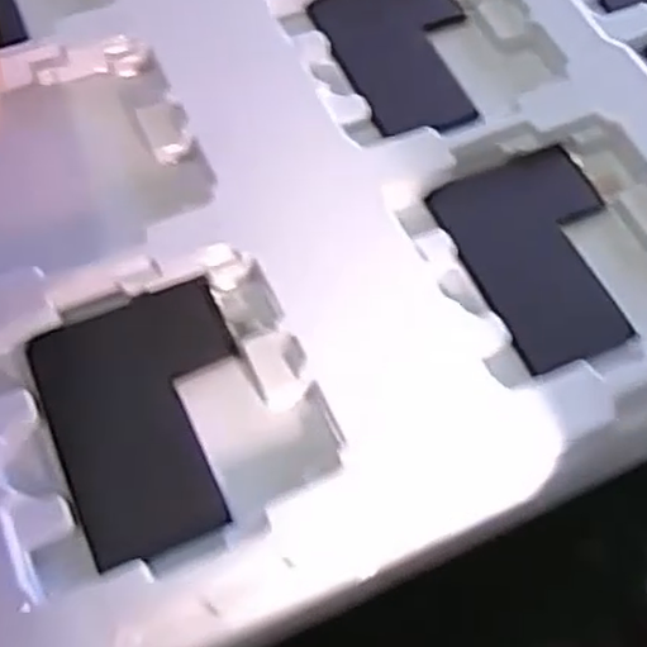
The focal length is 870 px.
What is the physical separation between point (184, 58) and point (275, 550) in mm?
179

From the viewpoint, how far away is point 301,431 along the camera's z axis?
259 mm

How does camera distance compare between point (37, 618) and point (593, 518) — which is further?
point (593, 518)

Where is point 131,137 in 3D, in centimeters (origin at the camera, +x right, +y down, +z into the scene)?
(-6.8, -6.6, 30.7)

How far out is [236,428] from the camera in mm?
258

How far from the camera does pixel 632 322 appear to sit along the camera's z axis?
0.900ft

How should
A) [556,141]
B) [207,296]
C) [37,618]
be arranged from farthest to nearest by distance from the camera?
[556,141]
[207,296]
[37,618]

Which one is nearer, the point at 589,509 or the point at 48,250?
the point at 48,250

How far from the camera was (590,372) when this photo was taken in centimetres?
25.7

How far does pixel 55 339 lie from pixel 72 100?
0.328ft

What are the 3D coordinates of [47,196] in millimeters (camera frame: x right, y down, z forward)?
(-93, -43, 293)

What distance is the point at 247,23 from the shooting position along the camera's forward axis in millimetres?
322

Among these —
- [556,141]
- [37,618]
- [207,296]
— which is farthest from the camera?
[556,141]

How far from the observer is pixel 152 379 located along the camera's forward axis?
0.26 meters

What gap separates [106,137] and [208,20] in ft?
0.19

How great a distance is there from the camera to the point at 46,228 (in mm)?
286

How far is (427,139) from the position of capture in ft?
0.98

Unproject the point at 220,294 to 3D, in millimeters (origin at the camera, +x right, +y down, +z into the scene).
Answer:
(-33, -9, 278)

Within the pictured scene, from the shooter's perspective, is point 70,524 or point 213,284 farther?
point 213,284

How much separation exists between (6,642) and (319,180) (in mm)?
163

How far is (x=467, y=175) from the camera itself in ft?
0.98

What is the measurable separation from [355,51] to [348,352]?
0.433ft
